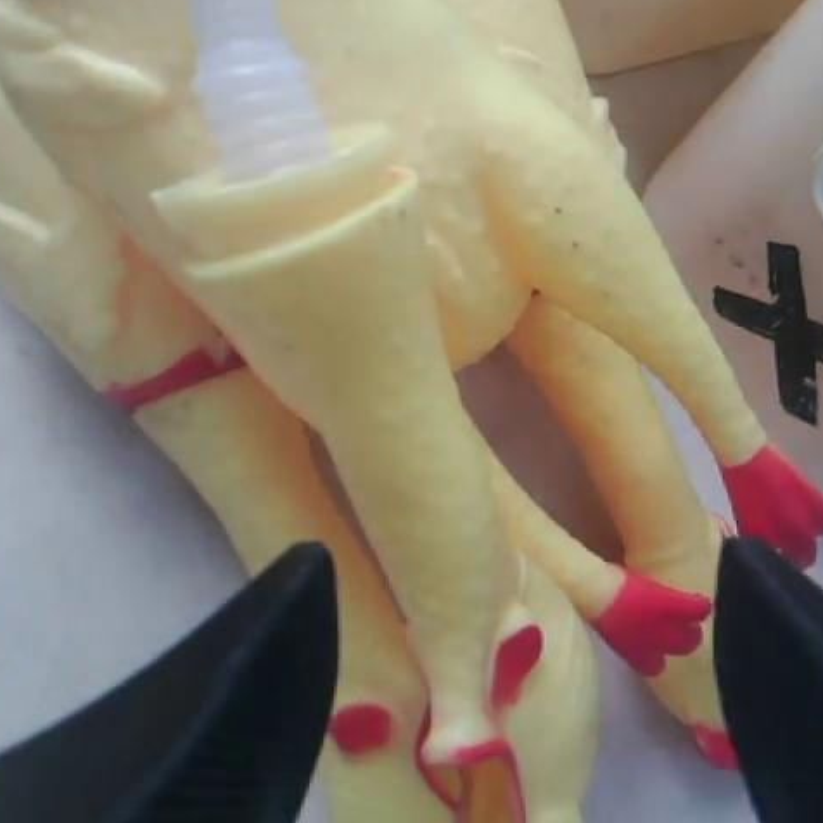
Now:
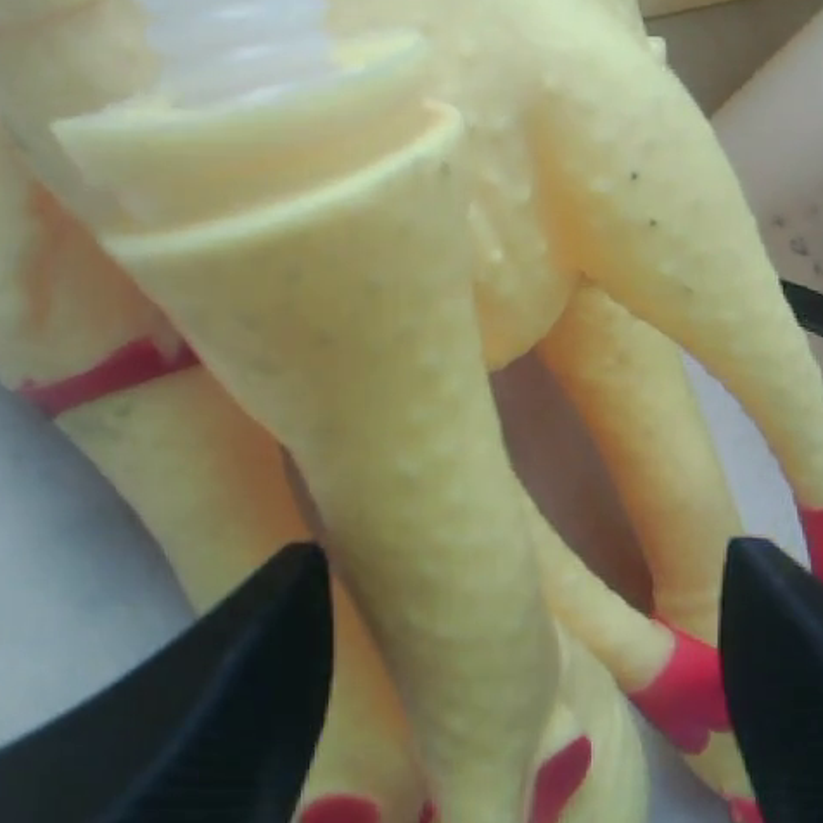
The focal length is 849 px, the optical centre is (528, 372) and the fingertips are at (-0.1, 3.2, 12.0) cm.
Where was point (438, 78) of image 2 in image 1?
[404, 151]
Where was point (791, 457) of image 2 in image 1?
[706, 424]
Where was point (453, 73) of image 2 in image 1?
[418, 145]
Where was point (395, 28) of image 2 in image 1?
[372, 121]
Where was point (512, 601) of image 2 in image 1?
[469, 516]
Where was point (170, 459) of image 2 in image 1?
[221, 442]
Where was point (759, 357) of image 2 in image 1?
[670, 344]
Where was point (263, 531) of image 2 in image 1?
[293, 496]
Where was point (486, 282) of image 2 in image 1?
[450, 293]
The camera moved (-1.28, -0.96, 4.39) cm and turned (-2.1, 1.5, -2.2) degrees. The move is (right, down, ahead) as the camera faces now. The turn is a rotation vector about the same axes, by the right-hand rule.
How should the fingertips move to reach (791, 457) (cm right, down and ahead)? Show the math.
Same point in image 1: (706, 424)
Lens distortion: small
With the camera's turn undone = (706, 424) rotated by (2.1, -1.5, 2.2) degrees = (681, 399)
Parallax in x = 681 − 791 = -110 px
Pixels from centre = 681 − 528 = 153 px
Depth = (focal length × move right − pixels from centre × move ahead) / parallax = (849 × (-1.28) − 153 × 4.39) / (-110) = (-1086.72 − 671.67) / (-110) = -1758.39 / (-110) = 16.0 cm
Right of the camera = (x − centre x) × depth / focal length = (791 − 528) × 16.0 / 849 = 5.0 cm
Down from the camera = (y − centre y) × depth / focal length = (457 − 372) × 16.0 / 849 = 1.6 cm
Offset = (right, down, depth) − fingertips = (5.0, 1.6, 16.0) − (-0.1, 3.2, 12.0) = (5.1, -1.6, 4.0) cm
Between the fingers? no
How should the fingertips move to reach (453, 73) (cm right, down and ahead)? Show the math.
Same point in image 1: (418, 145)
Lens distortion: small
With the camera's turn undone = (418, 145) rotated by (2.1, -1.5, 2.2) degrees = (404, 106)
Parallax in x = 404 − 453 = -49 px
Pixels from centre = 404 − 528 = -124 px
Depth = (focal length × move right − pixels from centre × move ahead) / parallax = (849 × (-1.28) − (-124) × 4.39) / (-49) = (-1086.72 − (-544.36)) / (-49) = -542.36 / (-49) = 11.1 cm
Right of the camera = (x − centre x) × depth / focal length = (453 − 528) × 11.1 / 849 = -1.0 cm
Down from the camera = (y − centre y) × depth / focal length = (73 − 372) × 11.1 / 849 = -3.9 cm
Offset = (right, down, depth) − fingertips = (-1.0, -3.9, 11.1) − (-0.1, 3.2, 12.0) = (-0.9, -7.1, -0.9) cm
Between the fingers? no
